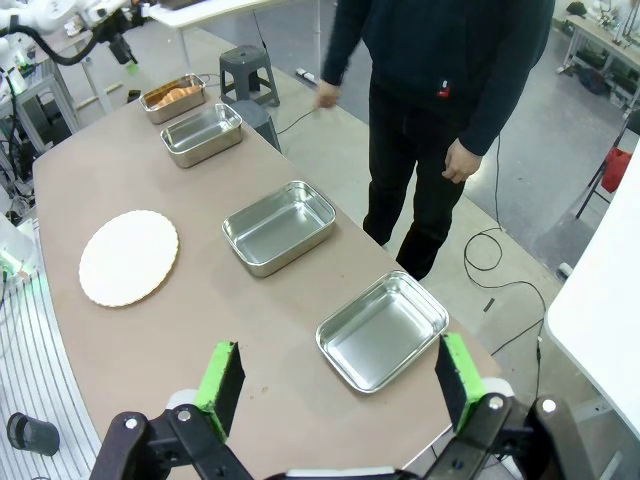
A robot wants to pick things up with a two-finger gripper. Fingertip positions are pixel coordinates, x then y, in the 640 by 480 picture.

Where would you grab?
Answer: [[402, 345], [424, 369]]

